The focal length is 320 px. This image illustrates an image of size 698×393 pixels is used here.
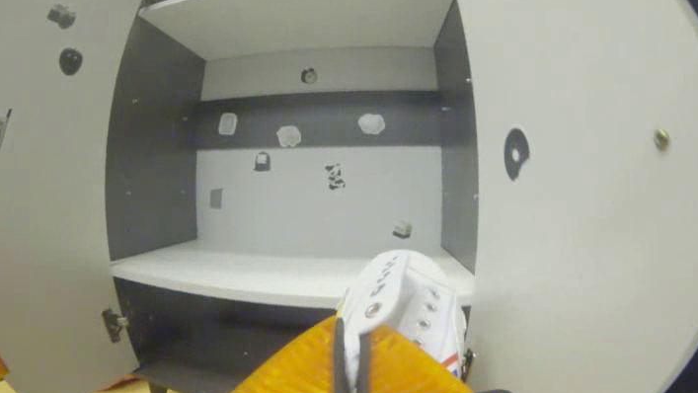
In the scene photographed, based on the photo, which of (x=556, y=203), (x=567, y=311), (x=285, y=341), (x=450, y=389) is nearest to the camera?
(x=450, y=389)

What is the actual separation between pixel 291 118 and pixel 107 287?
46.9cm

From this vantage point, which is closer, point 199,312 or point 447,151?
point 447,151

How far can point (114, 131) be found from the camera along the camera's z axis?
1.159ft

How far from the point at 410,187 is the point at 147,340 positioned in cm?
56.0

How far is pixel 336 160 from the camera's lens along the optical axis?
582mm

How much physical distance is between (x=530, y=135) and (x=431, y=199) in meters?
0.383

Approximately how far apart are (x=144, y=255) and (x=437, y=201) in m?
0.522

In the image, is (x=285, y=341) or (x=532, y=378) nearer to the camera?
(x=532, y=378)

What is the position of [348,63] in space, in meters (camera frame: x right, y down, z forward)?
(-0.002, -0.297, 0.573)

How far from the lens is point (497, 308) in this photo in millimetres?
234

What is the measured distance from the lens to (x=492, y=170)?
0.263 meters

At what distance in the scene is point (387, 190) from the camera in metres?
0.574

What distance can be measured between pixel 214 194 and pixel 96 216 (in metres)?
0.296

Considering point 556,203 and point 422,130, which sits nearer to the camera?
point 556,203

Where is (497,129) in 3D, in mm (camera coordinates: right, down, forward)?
(129, -64, 247)

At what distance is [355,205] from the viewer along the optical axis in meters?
0.581

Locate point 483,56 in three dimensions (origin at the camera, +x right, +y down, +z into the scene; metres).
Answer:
(0.131, -0.152, 0.257)

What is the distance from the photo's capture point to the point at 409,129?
56.6cm

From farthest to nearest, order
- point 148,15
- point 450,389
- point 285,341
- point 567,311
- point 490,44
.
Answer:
point 285,341 > point 148,15 > point 490,44 > point 567,311 > point 450,389

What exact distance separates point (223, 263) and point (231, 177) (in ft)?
0.770

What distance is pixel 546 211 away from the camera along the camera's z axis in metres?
0.169

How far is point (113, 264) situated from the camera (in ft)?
1.139
